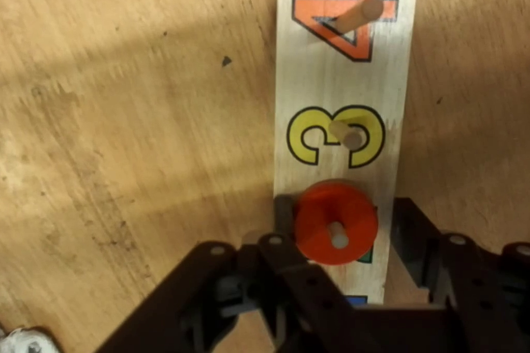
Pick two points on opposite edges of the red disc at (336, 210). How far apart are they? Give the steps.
Physical span ≈ 3.6 cm
Endpoints: (336, 181), (336, 264)
Apparent span = 264 − 181 = 83 px
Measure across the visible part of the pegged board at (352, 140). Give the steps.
Physical span ≈ 5.5 cm
Endpoints: (275, 139), (399, 141)
Apparent span = √((399 − 275)² + (141 − 139)²) = 124 px
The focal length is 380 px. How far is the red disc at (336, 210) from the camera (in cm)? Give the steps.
Depth = focal length × physical span / apparent span = 380 × 3.6 / 83 = 16.5 cm
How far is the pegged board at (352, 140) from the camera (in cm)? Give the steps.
Depth = focal length × physical span / apparent span = 380 × 5.5 / 124 = 16.9 cm
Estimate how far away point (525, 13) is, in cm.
15.8
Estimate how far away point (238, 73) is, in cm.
16.5
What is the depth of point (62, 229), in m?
0.18
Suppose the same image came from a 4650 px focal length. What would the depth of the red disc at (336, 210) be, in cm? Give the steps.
Depth = focal length × physical span / apparent span = 4650 × 3.6 / 83 = 201.7 cm
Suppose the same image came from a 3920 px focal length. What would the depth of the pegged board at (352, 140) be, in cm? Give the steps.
Depth = focal length × physical span / apparent span = 3920 × 5.5 / 124 = 173.9 cm
